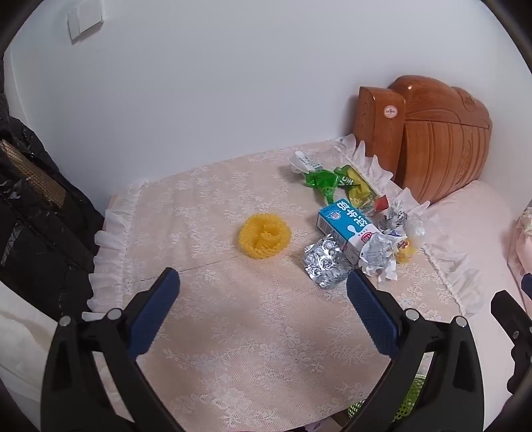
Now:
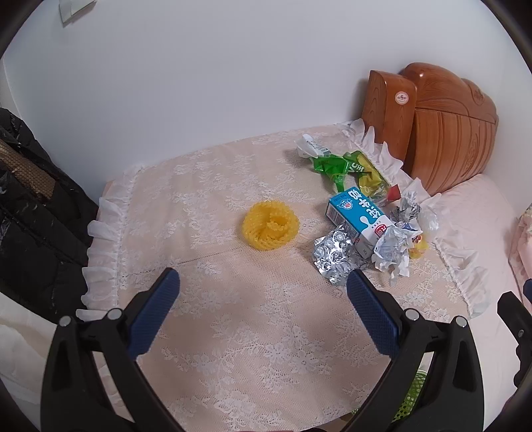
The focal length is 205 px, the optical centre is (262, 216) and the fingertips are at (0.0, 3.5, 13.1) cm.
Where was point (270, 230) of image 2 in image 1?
[264, 240]
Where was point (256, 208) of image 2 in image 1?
[251, 220]
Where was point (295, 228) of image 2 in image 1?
[287, 238]
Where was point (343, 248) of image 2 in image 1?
[332, 255]
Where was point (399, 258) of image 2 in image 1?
[385, 263]
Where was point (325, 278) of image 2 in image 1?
[315, 283]
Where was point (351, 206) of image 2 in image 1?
[340, 216]
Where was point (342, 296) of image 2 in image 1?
[332, 300]
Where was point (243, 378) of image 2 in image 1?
[240, 375]
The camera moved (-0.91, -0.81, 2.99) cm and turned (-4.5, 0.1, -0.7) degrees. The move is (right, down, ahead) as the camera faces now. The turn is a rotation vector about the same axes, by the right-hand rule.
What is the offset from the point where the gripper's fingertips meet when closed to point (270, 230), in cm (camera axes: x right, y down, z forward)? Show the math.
In image 1: (264, 240)
Lens distortion: small
Without the rotation = (264, 240) rotated by (4.5, -0.1, 0.7) degrees = (263, 224)
Parallax in x = 263 - 270 = -7 px, too small to triangulate
Estimated depth ≈ 28.3 cm
Right of the camera = (x - centre x) * depth / focal length = (270 - 262) * 28.3 / 205 = 1.1 cm
Down from the camera = (y - centre y) * depth / focal length = (230 - 216) * 28.3 / 205 = 1.9 cm
From the fingertips = (right, down, depth) - fingertips = (1.1, 1.9, 28.3) - (0.0, 3.5, 13.1) = (1.1, -1.6, 15.2) cm
If I closed now, would that point be between the fingertips? no
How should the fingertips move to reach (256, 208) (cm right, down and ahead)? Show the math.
In image 1: (251, 220)
Lens distortion: small
Without the rotation = (251, 220) rotated by (4.5, -0.1, 0.7) degrees = (251, 204)
Parallax in x = 251 - 256 = -5 px, too small to triangulate
Estimated depth ≈ 29.5 cm
Right of the camera = (x - centre x) * depth / focal length = (256 - 262) * 29.5 / 205 = -0.9 cm
Down from the camera = (y - centre y) * depth / focal length = (208 - 216) * 29.5 / 205 = -1.2 cm
From the fingertips = (right, down, depth) - fingertips = (-0.9, -1.2, 29.5) - (0.0, 3.5, 13.1) = (-0.9, -4.7, 16.4) cm
If I closed now, would that point be between the fingertips? no
